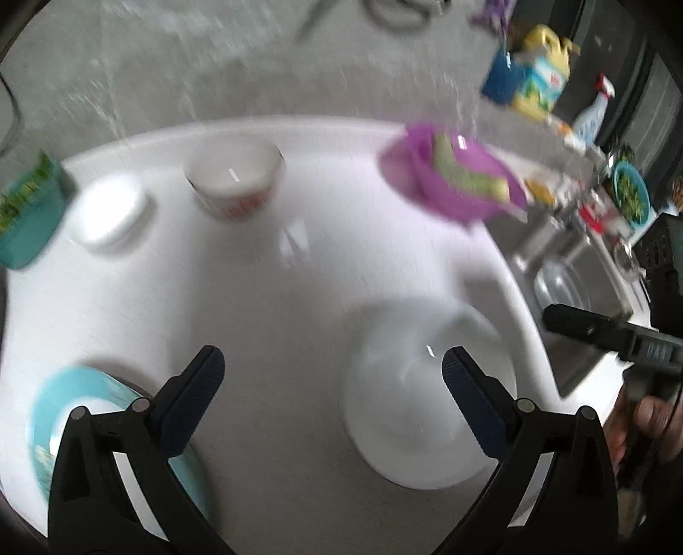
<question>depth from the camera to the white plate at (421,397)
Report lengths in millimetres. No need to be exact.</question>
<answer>It's about 174 mm away.</answer>
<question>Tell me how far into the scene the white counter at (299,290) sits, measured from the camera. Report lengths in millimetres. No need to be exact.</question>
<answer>It's 205 mm away.</answer>
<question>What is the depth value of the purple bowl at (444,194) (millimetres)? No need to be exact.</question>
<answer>Its depth is about 254 mm.</answer>
